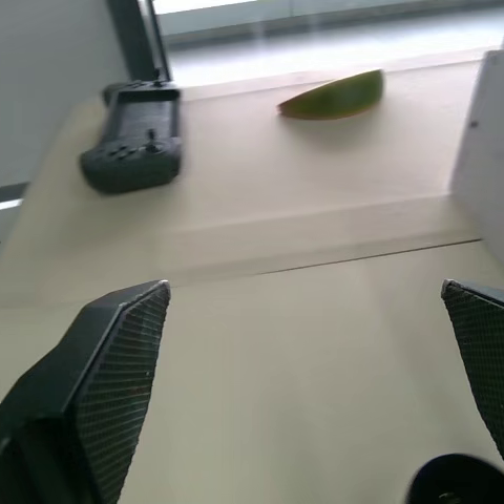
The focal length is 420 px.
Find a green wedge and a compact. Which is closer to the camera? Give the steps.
Green wedge: pixel (333, 93), depth: about 46.7 cm
Compact: pixel (458, 481), depth: about 16.9 cm
Comparison: 16.9 < 46.7
Closer: compact
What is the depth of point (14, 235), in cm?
37.7
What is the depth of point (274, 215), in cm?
35.8
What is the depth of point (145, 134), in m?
0.443
